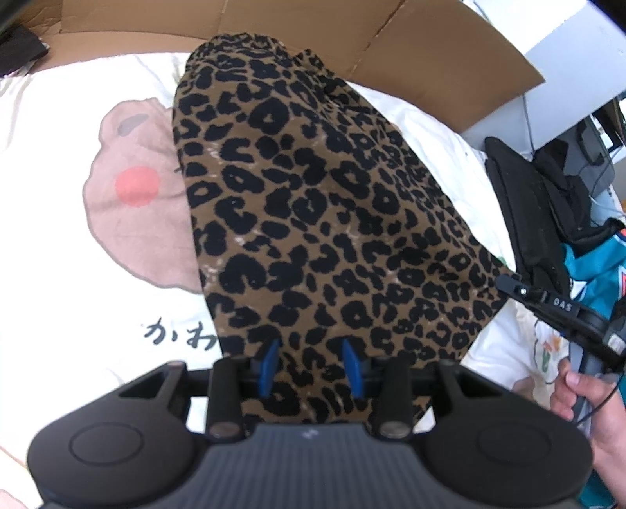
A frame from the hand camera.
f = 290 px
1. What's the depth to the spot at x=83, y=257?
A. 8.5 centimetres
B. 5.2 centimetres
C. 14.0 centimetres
C
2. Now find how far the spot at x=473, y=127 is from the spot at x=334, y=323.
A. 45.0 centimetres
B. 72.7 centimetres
A
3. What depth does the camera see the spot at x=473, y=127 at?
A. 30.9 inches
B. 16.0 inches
B
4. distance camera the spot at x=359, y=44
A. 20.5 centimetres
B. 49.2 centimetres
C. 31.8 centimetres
C
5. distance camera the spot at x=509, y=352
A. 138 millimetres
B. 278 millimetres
B
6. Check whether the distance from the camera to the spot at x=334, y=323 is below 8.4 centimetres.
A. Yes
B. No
B
